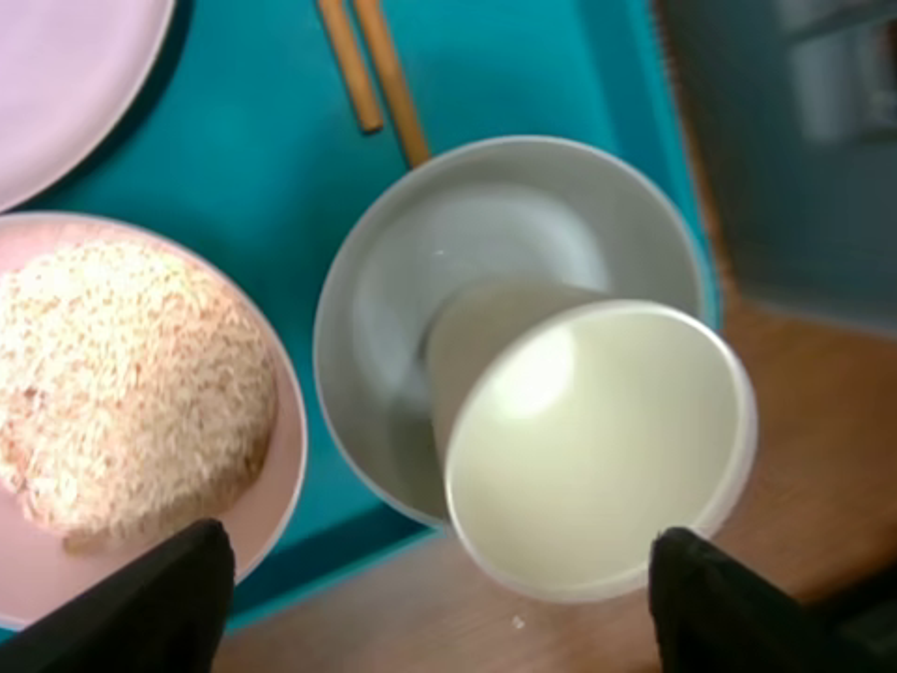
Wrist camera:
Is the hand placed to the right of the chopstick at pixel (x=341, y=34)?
yes
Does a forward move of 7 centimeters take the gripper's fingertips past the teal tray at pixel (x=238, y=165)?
no
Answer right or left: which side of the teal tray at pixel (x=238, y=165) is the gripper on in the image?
right
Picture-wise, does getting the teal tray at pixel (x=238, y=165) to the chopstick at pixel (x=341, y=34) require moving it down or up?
up
